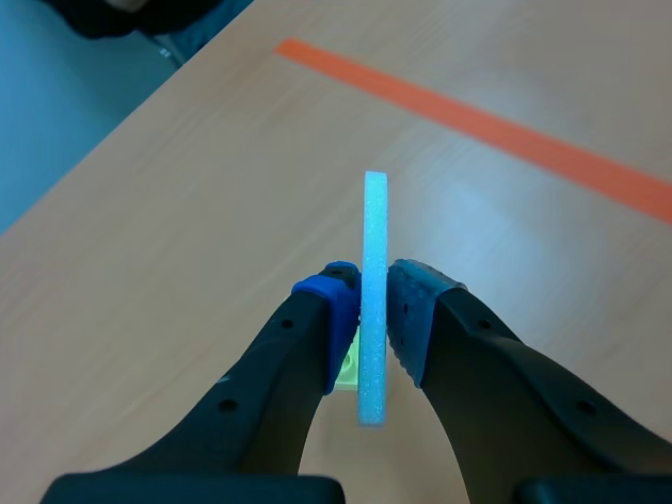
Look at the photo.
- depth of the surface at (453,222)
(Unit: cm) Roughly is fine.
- 22 cm
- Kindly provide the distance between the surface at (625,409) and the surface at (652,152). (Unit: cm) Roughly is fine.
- 12 cm
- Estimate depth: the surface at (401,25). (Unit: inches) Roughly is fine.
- 12 in
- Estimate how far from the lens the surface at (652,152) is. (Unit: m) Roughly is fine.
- 0.20 m
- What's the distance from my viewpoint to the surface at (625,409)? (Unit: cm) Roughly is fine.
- 16 cm
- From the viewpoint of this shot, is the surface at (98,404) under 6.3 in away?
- no
